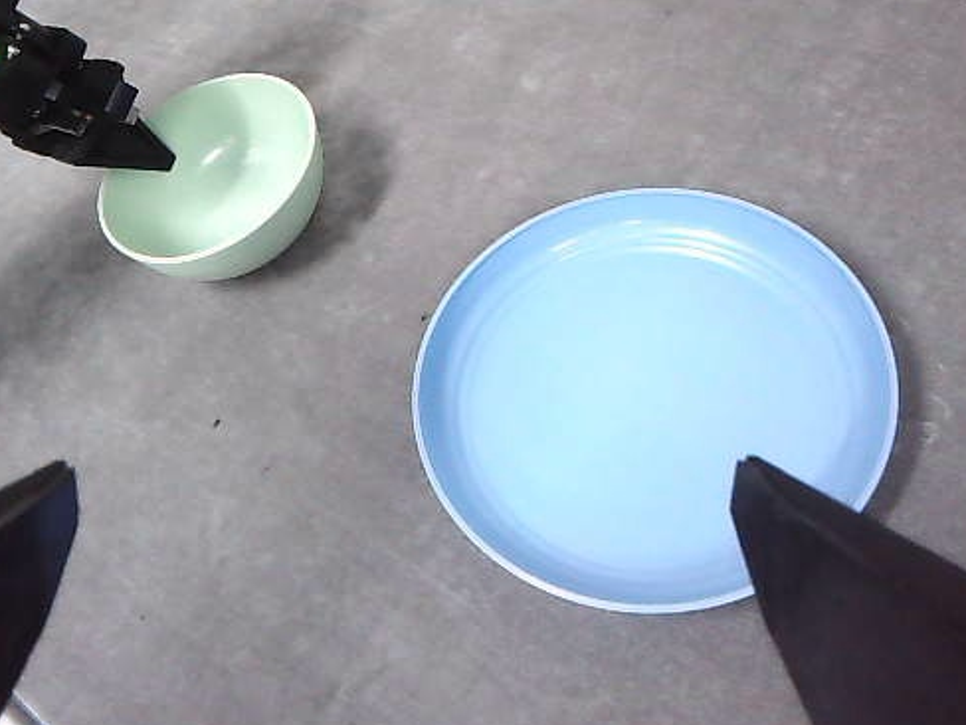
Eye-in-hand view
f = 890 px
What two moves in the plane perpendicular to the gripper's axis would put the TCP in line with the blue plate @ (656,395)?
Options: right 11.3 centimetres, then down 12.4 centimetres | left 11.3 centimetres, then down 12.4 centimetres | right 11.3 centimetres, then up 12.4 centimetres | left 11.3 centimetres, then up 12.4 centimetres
right 11.3 centimetres, then down 12.4 centimetres
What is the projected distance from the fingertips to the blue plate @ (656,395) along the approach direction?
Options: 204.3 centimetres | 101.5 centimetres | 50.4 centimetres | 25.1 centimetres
25.1 centimetres
